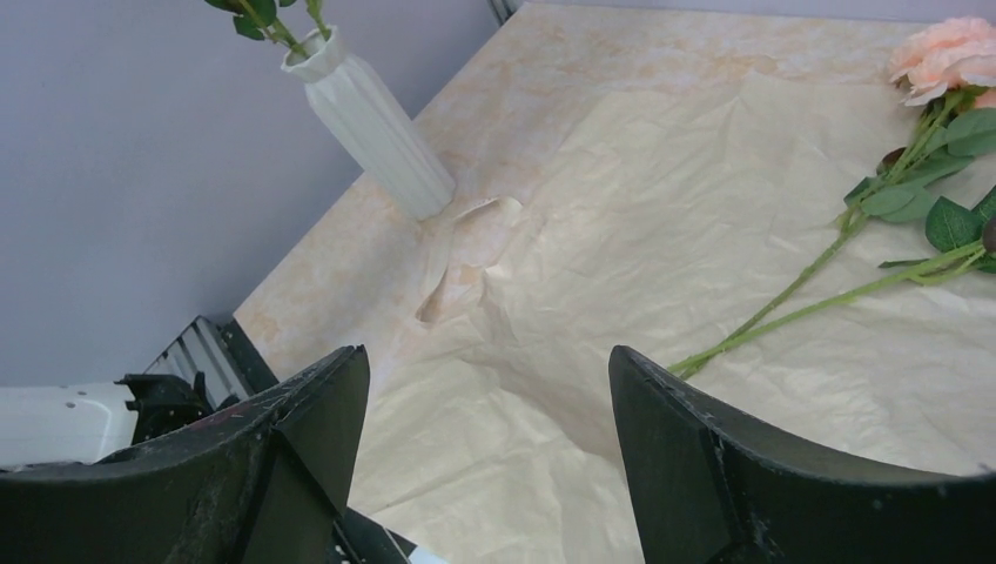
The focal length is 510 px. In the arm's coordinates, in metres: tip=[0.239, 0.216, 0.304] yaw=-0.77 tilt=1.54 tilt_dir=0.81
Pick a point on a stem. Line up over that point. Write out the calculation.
Stem: pixel (969, 252)
Where the gripper would land: (658, 543)
Error right in the picture ≈ 0.251 m
Error up in the picture ≈ 0.156 m
Picture right, in the arm's axes = (cos(yaw), sin(yaw)) = (cos(-0.77), sin(-0.77)) = (0.718, -0.696)
Picture up, in the arm's axes = (-sin(yaw), cos(yaw)) = (0.696, 0.718)
Move = error right · picture right + error up · picture up = 0.251 · (0.718, -0.696) + 0.156 · (0.696, 0.718) = (0.289, -0.063) m
Target = tip + move = (0.239, 0.216) + (0.289, -0.063) = (0.528, 0.153) m
Distance to move = √(0.289² + (-0.063)²) = 0.296 m
Lined up before the move (within 0.02 m)? 0.296 ≥ 0.02, so no
